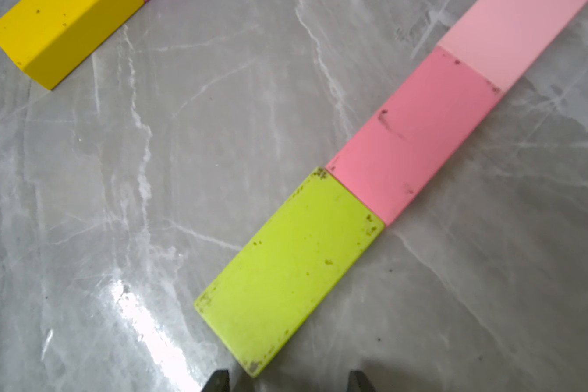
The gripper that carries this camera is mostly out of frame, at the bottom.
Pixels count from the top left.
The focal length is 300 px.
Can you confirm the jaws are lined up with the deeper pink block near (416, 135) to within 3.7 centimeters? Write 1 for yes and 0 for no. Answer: 0
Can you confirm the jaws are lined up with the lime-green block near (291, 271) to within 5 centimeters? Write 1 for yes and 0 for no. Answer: 1
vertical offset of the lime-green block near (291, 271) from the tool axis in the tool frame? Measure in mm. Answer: 32 up
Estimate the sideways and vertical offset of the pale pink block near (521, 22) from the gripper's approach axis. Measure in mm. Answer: 83 to the right, 100 up
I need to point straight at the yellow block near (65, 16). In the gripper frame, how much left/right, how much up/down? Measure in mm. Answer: 97 to the left, 104 up
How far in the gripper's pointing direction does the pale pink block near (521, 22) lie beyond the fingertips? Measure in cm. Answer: 6.2
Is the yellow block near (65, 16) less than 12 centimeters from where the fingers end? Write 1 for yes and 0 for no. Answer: 0
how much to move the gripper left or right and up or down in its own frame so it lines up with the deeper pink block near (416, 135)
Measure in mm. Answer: 43 to the right, 67 up
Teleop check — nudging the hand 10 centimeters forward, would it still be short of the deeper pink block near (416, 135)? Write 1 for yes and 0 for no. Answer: 0
